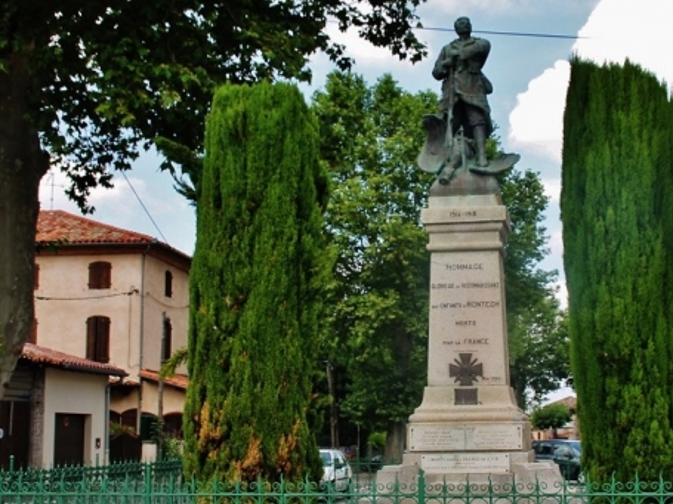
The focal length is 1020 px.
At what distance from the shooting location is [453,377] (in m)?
14.1

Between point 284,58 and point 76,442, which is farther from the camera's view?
point 76,442

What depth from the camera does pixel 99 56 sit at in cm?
1502

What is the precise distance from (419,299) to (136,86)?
20405 mm

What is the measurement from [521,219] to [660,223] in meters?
27.3

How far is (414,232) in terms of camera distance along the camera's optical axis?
33.5 m

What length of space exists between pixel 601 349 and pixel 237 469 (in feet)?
12.0

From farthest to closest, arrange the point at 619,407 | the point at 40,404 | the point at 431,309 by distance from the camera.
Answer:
the point at 40,404, the point at 431,309, the point at 619,407

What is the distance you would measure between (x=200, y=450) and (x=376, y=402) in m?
26.2

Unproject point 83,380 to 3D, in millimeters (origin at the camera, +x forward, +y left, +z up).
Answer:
(32183, 7813, -3997)

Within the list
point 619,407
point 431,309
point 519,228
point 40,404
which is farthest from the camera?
point 519,228

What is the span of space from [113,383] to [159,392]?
297 cm

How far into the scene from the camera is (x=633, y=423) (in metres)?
9.31

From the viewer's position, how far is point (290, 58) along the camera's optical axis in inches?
644

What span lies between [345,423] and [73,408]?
79.3ft

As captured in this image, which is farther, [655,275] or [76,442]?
[76,442]

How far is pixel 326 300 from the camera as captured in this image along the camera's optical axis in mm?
33756

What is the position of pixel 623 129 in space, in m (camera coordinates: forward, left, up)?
(9.88, -2.82, 1.21)

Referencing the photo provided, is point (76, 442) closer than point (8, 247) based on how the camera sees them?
No

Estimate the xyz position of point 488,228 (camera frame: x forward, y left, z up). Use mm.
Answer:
(14441, -2176, 339)

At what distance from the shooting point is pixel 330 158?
61.3 feet

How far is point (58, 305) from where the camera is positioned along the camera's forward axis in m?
41.7

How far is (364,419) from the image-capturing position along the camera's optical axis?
38.8 meters
